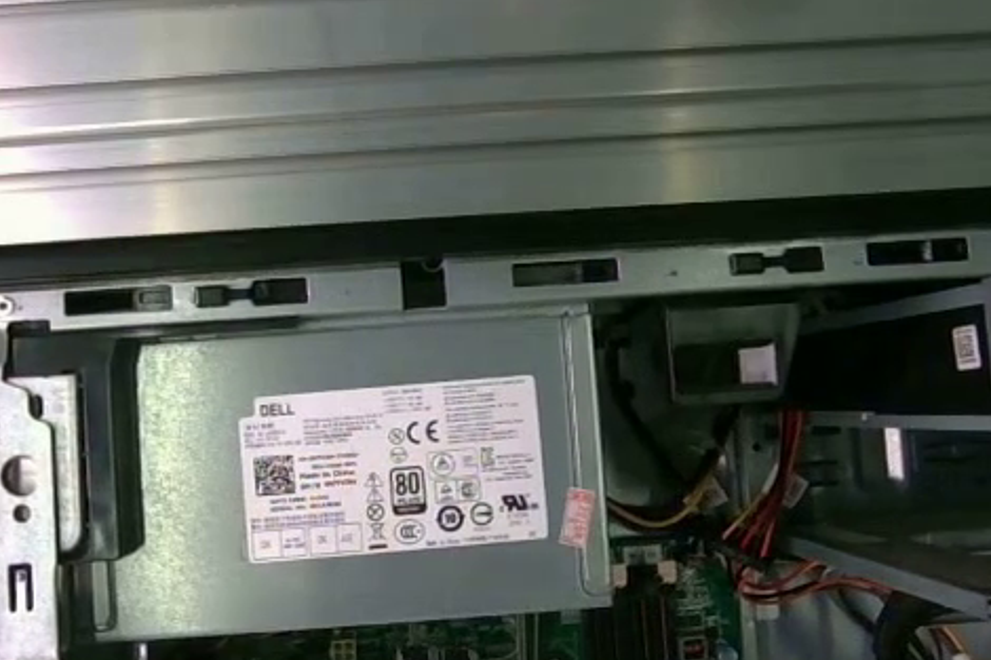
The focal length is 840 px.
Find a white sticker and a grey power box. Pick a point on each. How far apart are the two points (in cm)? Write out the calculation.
White sticker: pixel (395, 469), depth ≈ 21.6 cm
Grey power box: pixel (353, 471), depth ≈ 21.6 cm
Gap across the image ≈ 1.1 cm
Depth gap = 21.6 − 21.6 = 0.0 cm
Total distance = √(gap across the image² + depth gap²) = √(1.1² + 0.0²) = 1.1 cm
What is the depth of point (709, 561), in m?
0.353
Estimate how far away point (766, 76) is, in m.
0.388
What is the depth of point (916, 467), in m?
0.364
